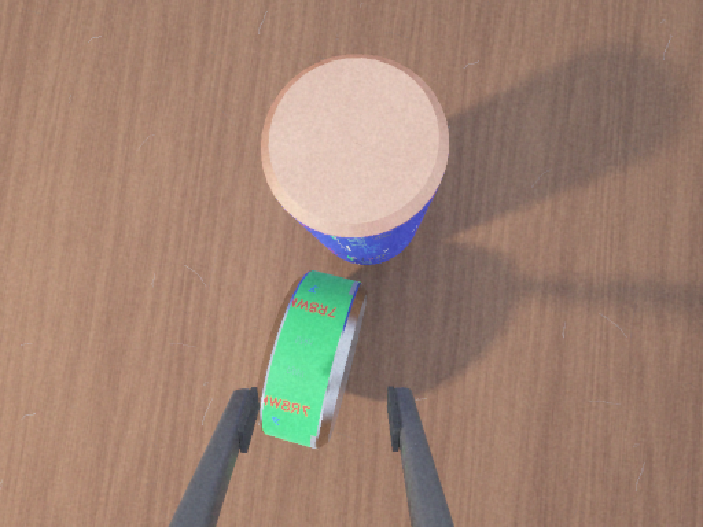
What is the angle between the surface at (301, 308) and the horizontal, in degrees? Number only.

35

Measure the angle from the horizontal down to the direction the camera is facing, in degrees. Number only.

83

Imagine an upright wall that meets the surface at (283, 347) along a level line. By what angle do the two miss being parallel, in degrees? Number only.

82

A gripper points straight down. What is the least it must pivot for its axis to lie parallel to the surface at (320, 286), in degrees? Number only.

31

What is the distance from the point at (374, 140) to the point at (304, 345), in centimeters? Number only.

8.8

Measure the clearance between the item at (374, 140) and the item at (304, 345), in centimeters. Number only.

1.1

